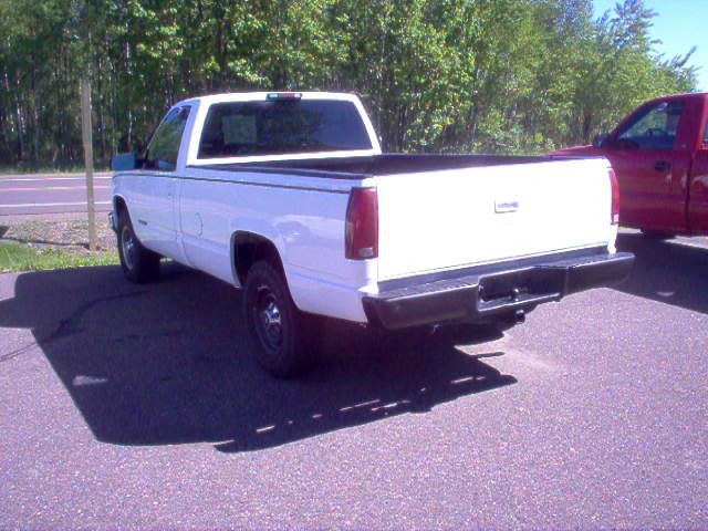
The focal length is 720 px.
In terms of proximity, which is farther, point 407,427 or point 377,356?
point 377,356

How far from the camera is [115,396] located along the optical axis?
15.9 feet

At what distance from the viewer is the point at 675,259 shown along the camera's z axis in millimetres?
8711

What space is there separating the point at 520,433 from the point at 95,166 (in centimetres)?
2964

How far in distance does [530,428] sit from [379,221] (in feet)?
4.92

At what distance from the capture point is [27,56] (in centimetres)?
3147

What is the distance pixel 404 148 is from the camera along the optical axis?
659 inches

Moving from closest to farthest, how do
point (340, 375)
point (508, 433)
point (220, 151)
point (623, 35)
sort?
1. point (508, 433)
2. point (340, 375)
3. point (220, 151)
4. point (623, 35)

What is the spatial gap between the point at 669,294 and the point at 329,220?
451 cm

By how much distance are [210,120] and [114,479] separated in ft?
11.4

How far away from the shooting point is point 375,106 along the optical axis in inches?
638

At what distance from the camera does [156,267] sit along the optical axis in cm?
795

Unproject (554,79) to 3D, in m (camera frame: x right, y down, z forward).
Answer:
(7.01, -6.51, 25.05)

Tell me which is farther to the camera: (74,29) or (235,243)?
(74,29)

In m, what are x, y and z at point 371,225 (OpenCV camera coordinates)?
(0.09, -0.22, 3.95)

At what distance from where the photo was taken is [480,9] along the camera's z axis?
17.1m

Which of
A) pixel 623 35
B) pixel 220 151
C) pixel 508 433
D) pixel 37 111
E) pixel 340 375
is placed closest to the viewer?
pixel 508 433

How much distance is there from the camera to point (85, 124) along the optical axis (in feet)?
32.1

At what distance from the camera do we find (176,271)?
28.5ft

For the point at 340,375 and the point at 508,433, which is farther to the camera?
the point at 340,375

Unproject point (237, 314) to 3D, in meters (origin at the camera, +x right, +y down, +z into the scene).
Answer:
(-1.10, 0.47, 6.79)

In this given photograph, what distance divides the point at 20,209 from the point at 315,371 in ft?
42.0

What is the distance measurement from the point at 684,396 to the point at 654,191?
156 inches
